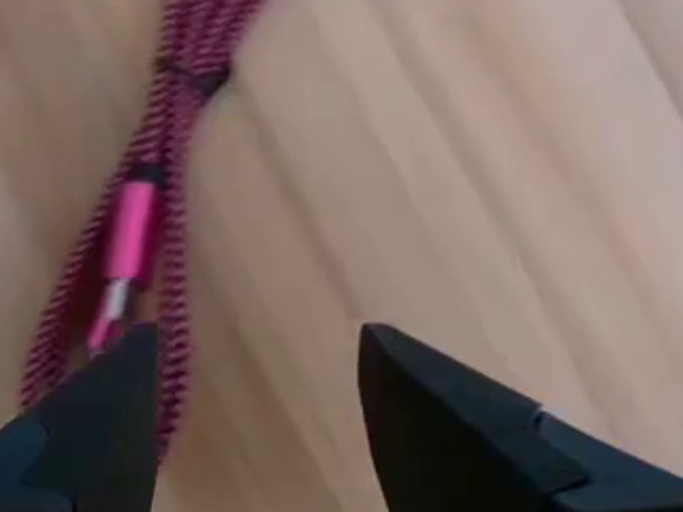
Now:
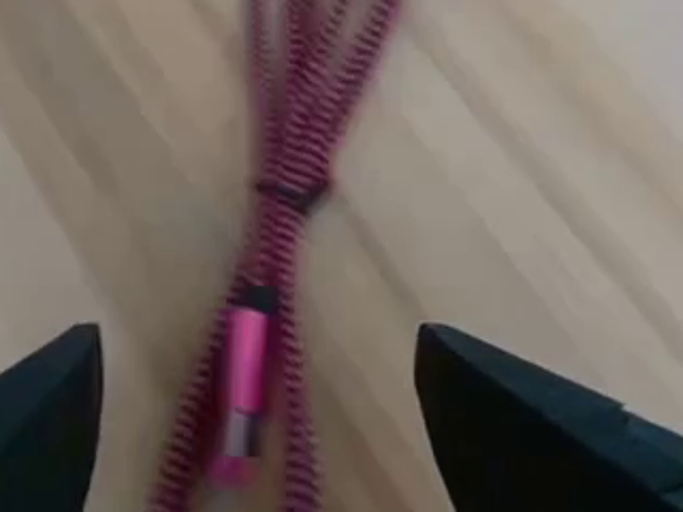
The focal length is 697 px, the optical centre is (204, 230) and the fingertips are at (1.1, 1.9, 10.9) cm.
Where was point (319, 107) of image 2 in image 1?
out of view
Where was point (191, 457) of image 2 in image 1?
[70, 312]
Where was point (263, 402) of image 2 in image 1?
[143, 273]
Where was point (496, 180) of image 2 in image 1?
[388, 84]
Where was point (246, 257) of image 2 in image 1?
[140, 131]
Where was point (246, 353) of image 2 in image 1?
[130, 225]
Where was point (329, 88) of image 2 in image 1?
out of view
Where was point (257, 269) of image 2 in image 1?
[150, 147]
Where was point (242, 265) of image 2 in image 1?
[135, 139]
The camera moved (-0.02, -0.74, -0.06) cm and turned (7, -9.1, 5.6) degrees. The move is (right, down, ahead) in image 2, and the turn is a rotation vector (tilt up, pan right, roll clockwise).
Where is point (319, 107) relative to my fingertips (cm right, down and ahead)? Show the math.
Match in image 1: out of view, so can't triangulate
Estimated depth ~ 14.5 cm
Right of the camera = (x - centre x) * depth / focal length = (319 - 204) * 14.5 / 697 = 2.4 cm
Down from the camera = (y - centre y) * depth / focal length = (107 - 230) * 14.5 / 697 = -2.6 cm
From the fingertips = (right, down, depth) - fingertips = (2.4, -2.6, 14.5) - (1.1, 1.9, 10.9) = (1.3, -4.5, 3.6) cm
Between the fingers? no
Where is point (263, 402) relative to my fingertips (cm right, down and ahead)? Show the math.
Match in image 1: (143, 273)
Lens distortion: small
Without the rotation = (143, 273) rotated by (-7, 9.1, -5.6) degrees = (263, 360)
Disparity in y = 360 - 402 = -42 px
Pixels from centre = 360 - 230 = 130 px
Depth = (focal length * move down - pixels from centre * move ahead) / disparity = (697 * (-0.74) - 130 * (-0.06)) / (-42) = (-515.78 - (-7.8)) / (-42) = -507.98 / (-42) = 12.1 cm
Right of the camera = (x - centre x) * depth / focal length = (263 - 204) * 12.1 / 697 = 1.0 cm
Down from the camera = (y - centre y) * depth / focal length = (402 - 230) * 12.1 / 697 = 3.0 cm
From the fingertips = (right, down, depth) - fingertips = (1.0, 3.0, 12.1) - (1.1, 1.9, 10.9) = (-0.1, 1.1, 1.2) cm
Between the fingers? maybe
